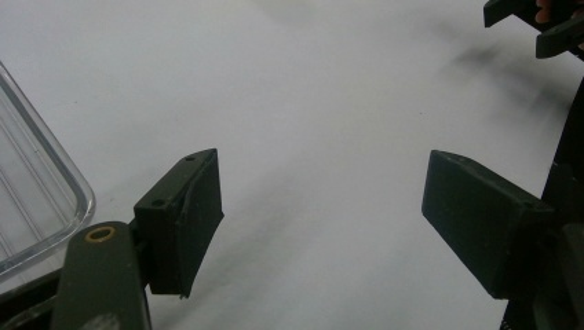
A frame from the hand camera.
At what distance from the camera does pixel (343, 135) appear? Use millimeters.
I'd estimate 211 mm.
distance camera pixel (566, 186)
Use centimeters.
About 25.2 cm from the camera.
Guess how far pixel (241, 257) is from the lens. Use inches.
Somewhere near 5.8 in.
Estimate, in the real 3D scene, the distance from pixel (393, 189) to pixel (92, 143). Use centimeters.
Estimated: 17.9 cm.
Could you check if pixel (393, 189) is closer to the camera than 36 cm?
Yes
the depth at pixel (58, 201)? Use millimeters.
Roughly 136 mm.
